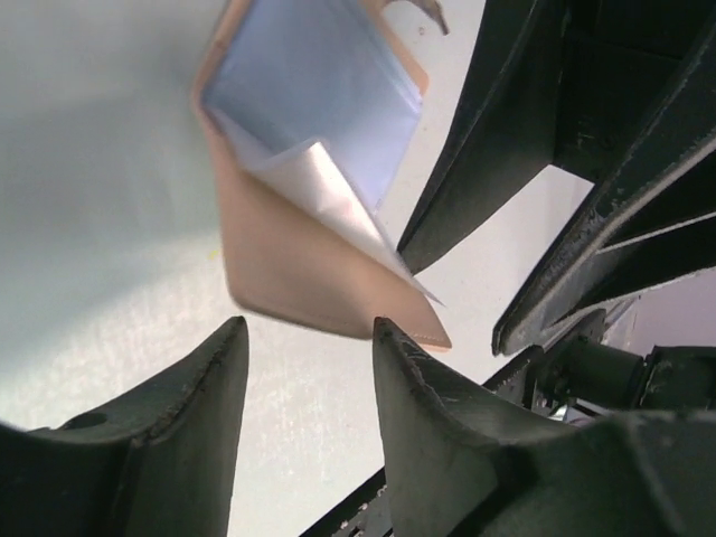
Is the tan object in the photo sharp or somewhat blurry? Somewhat blurry
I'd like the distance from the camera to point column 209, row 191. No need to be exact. Roughly 17 centimeters
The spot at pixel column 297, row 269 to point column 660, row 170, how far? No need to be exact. Roughly 9 centimeters
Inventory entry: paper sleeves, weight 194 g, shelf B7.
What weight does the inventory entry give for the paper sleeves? The entry gives a weight of 194 g.
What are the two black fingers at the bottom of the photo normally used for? Gripping and picking things up
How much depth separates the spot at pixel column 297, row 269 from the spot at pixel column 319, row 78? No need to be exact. Roughly 6 centimeters
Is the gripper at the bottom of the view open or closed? The gripper is open, with a gap between its two fingers.
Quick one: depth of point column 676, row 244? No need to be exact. Roughly 15 centimeters
